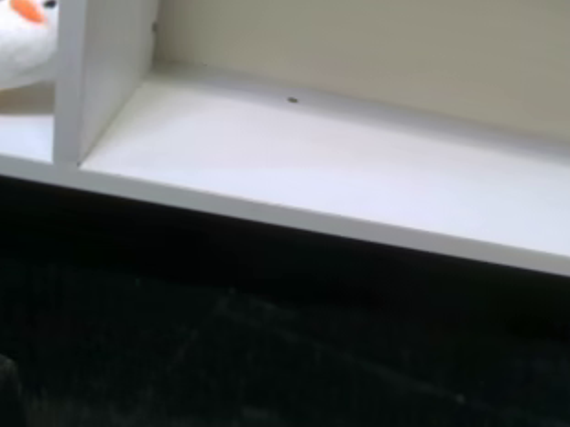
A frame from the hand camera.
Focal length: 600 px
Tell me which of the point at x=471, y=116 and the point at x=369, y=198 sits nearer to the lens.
the point at x=369, y=198
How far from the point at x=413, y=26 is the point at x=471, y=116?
3.5 inches
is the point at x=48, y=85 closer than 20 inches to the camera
yes
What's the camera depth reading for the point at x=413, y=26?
17.5 inches
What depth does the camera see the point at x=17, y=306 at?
13.7 inches
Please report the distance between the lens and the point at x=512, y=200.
14.4 inches
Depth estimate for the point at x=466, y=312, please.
16.3 inches
